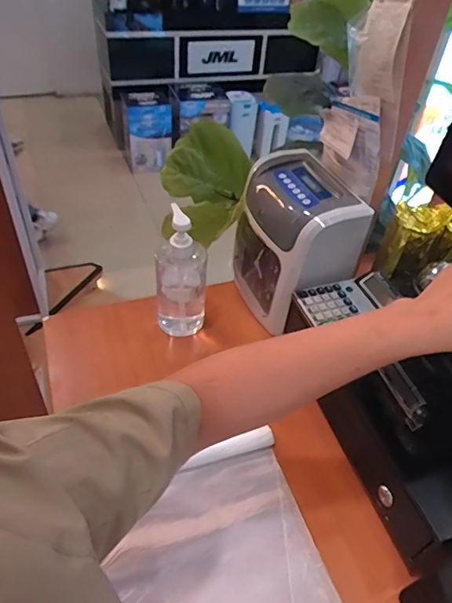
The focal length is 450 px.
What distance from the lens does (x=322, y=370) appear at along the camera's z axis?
324 millimetres

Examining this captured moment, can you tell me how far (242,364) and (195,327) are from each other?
355 mm

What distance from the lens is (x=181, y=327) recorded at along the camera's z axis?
68.2 cm

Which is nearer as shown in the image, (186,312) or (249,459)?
(249,459)

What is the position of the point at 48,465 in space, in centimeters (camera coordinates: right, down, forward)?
(-9.7, 8.9, 24.5)

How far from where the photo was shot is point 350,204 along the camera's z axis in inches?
22.90

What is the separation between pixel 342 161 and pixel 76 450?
50.5cm

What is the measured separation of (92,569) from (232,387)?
0.478 ft

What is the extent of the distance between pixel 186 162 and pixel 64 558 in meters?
0.679

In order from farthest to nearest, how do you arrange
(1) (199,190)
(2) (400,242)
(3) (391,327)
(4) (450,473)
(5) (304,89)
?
(5) (304,89) → (1) (199,190) → (2) (400,242) → (4) (450,473) → (3) (391,327)

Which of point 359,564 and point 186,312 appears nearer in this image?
point 359,564

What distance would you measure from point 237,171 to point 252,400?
543mm

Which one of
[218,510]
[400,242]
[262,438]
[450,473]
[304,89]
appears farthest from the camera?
[304,89]

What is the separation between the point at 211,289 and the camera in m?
0.738

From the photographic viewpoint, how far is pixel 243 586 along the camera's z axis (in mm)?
448

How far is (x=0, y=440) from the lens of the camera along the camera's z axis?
239 mm

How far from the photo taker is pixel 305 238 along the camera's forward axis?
573mm

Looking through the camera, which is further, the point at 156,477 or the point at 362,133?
the point at 362,133

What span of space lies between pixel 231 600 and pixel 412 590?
0.175m

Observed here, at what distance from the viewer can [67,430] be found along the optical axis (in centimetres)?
27.0

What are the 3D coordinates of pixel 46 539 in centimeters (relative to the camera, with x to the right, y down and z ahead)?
(-8.2, 10.9, 20.6)

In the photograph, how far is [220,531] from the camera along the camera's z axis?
48.3 cm

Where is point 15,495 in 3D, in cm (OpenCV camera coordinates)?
(-10.2, 9.4, 21.8)
